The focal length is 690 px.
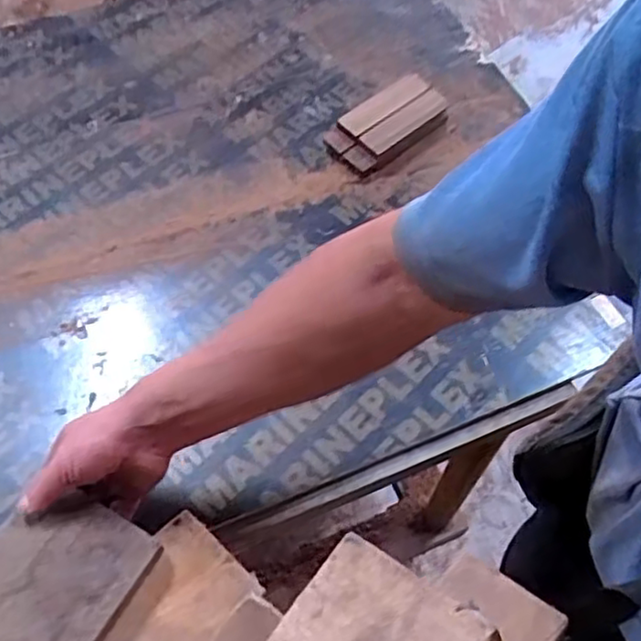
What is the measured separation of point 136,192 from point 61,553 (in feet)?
1.391

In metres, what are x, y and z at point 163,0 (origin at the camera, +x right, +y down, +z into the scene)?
(-0.214, -0.437, 0.935)

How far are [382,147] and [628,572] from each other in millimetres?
529

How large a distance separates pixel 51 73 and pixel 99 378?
0.453 m

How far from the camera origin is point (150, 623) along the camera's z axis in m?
0.541

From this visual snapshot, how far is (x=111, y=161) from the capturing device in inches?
32.26

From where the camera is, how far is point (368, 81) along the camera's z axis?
89.0 centimetres

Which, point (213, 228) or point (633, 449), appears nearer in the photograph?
point (633, 449)

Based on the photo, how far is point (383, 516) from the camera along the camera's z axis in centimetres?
108.4

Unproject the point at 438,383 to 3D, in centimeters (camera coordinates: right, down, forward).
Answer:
(11.8, 6.3, 68.2)

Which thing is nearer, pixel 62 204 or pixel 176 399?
pixel 176 399

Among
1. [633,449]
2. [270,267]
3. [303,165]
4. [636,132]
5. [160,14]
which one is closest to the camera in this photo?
[636,132]

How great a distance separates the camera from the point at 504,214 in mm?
351

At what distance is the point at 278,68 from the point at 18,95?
328 millimetres

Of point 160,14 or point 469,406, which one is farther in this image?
point 160,14

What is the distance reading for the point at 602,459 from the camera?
518 mm

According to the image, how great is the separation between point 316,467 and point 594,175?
0.409 m

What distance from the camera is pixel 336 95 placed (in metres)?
0.882

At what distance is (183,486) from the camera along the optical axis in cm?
62.4

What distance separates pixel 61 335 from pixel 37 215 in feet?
0.538

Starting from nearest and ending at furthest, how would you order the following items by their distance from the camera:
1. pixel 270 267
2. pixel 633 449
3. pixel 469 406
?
pixel 633 449 → pixel 469 406 → pixel 270 267

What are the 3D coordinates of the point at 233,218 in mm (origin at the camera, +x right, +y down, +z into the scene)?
(-99, -116, 781)

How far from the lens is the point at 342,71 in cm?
90.0
